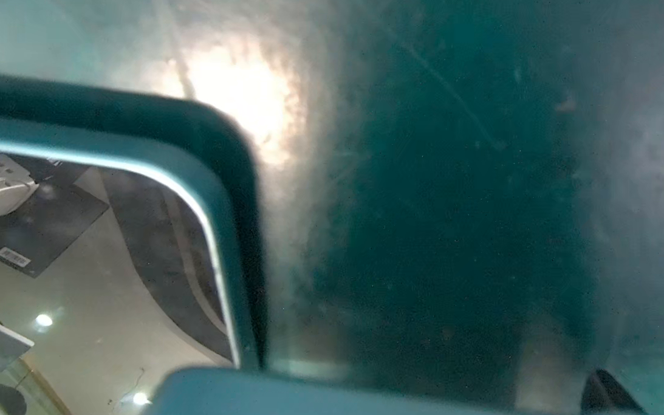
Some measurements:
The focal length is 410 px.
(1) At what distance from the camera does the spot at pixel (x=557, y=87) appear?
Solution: Approx. 5.6 centimeters.
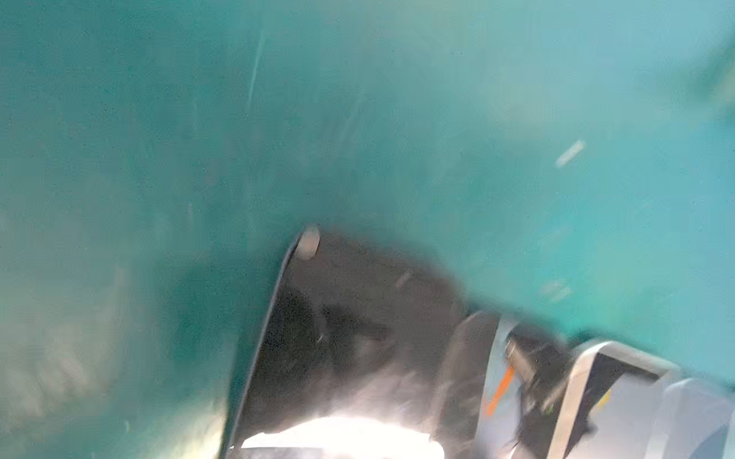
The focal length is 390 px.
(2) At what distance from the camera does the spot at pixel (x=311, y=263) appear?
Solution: Approx. 13.8 centimeters.
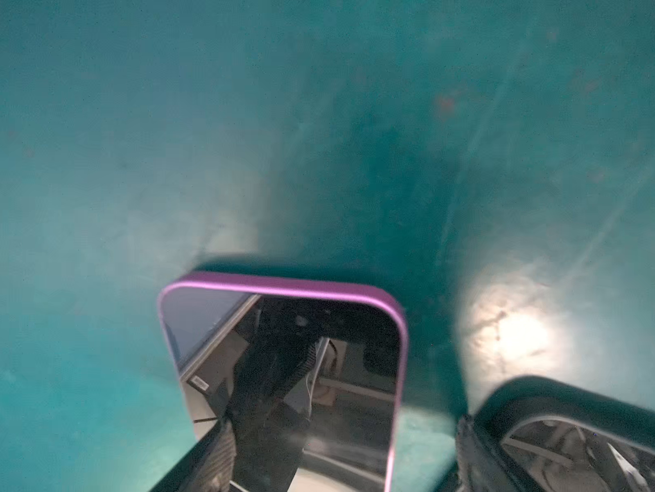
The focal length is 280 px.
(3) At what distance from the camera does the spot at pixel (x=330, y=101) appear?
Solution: Approx. 6.4 centimeters.
